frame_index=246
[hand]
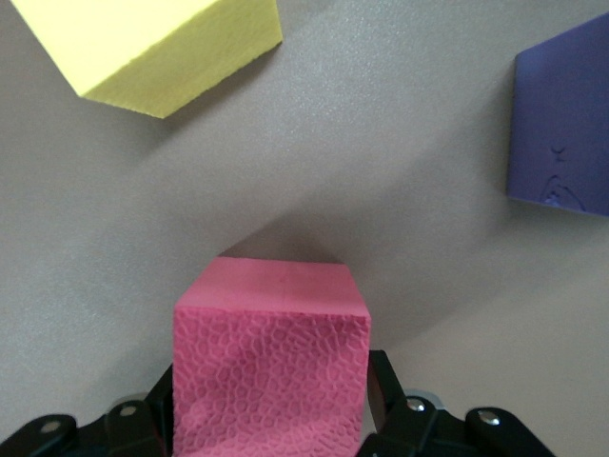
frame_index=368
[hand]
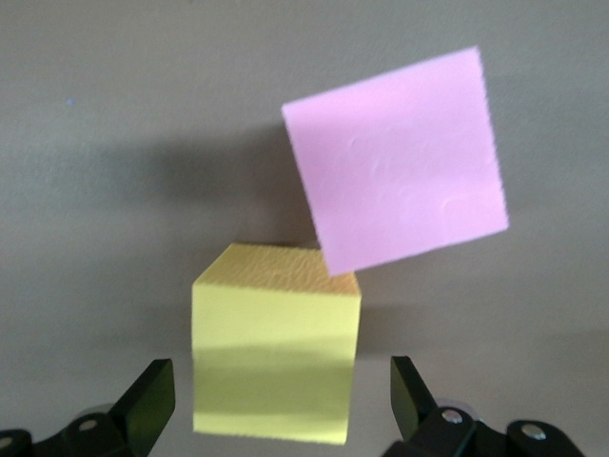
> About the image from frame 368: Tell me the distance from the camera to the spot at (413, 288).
The distance from the camera to the spot at (413, 288) is 18.6 cm.
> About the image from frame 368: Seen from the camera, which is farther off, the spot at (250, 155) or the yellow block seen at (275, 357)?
Of the pair the spot at (250, 155) and the yellow block seen at (275, 357), the one farther out is the spot at (250, 155).
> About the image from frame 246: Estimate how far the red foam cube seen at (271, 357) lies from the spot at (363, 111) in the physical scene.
The distance from the spot at (363, 111) to the red foam cube seen at (271, 357) is 10.3 cm.
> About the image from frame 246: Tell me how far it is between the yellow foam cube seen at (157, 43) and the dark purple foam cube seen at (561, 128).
The yellow foam cube seen at (157, 43) and the dark purple foam cube seen at (561, 128) are 12.8 cm apart.
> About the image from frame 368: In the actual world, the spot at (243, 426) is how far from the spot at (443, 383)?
The vector from the spot at (243, 426) to the spot at (443, 383) has a length of 11.3 cm.
